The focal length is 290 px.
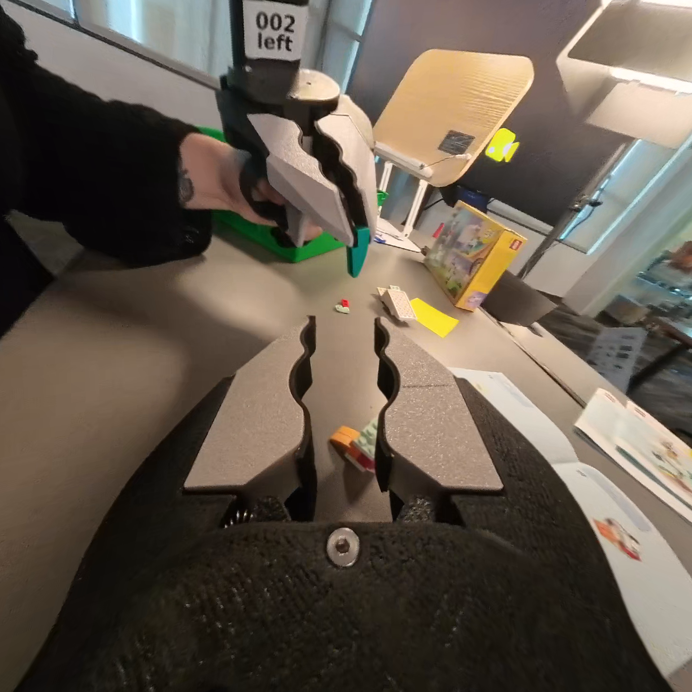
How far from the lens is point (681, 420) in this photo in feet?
8.482

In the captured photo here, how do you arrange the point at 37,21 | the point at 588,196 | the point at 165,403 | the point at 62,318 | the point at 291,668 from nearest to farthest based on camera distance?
the point at 291,668, the point at 165,403, the point at 62,318, the point at 588,196, the point at 37,21

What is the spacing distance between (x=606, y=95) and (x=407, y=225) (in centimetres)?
46.3

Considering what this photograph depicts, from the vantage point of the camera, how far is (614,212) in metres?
3.989

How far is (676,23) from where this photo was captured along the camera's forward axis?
372 mm

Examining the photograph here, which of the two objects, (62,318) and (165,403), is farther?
(62,318)

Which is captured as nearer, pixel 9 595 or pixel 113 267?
pixel 9 595

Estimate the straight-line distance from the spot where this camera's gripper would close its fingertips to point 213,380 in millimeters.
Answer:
118

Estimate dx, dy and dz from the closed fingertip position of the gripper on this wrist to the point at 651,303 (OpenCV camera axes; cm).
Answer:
(507.2, -68.9, 466.1)

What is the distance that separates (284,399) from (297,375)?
0.045 feet

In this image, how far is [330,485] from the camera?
18.1 cm

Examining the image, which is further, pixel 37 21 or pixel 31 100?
pixel 37 21

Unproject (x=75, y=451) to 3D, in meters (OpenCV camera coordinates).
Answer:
(-0.137, 0.053, 0.147)

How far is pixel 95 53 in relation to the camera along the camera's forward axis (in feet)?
6.465

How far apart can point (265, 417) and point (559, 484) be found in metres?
0.072

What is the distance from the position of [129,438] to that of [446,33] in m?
1.875

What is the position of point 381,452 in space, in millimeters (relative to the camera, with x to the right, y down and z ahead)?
(9, 26, 72)

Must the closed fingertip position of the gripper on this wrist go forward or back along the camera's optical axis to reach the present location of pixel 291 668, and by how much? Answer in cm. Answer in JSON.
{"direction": "back", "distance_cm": 11.5}

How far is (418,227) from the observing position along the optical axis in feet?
9.398

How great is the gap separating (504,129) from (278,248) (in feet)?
5.851

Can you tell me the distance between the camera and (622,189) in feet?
12.384

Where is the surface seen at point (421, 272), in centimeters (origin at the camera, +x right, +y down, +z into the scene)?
(15.7, -15.3, 60.6)

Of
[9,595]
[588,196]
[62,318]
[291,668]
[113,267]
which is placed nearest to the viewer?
[291,668]

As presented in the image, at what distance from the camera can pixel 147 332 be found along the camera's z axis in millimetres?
222

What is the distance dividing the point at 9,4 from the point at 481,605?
3349 mm

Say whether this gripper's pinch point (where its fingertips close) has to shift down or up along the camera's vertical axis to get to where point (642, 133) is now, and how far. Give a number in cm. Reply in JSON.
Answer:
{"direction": "up", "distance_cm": 41.3}

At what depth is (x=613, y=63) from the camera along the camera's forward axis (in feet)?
1.346
